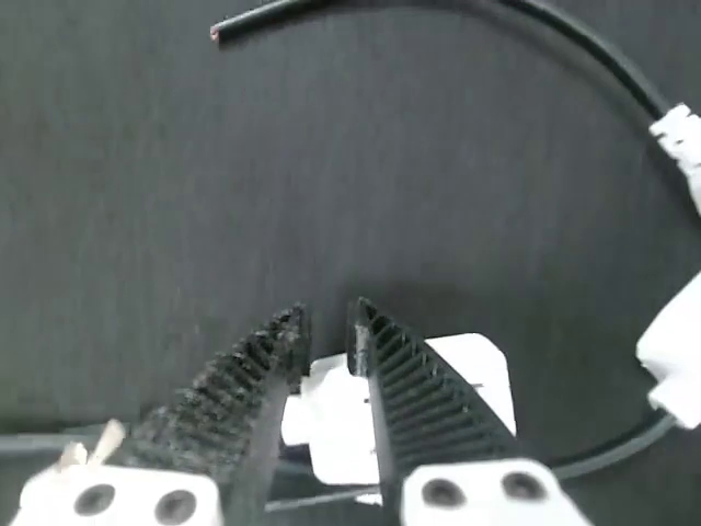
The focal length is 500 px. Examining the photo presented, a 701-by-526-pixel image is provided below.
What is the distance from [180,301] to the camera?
13.3 centimetres

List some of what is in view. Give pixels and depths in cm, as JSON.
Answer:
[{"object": "plug", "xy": [482, 367], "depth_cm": 13.2}]

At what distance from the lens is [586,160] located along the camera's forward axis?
0.419 ft

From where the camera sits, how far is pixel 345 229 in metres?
0.130

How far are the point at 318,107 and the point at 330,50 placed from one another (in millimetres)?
15

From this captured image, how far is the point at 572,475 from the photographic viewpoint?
13.4cm

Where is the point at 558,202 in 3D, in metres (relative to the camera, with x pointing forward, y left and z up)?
(0.128, -0.055, 0.014)

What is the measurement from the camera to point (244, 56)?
12.9 centimetres

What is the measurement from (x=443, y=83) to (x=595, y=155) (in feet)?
0.141

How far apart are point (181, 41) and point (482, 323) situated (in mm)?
108

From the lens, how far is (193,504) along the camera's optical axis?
0.074m

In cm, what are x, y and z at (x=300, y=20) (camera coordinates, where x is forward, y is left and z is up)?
(12.8, 1.1, 6.0)

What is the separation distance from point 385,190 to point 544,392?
0.225 ft

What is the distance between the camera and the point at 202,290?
0.436 ft

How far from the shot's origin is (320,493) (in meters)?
0.139
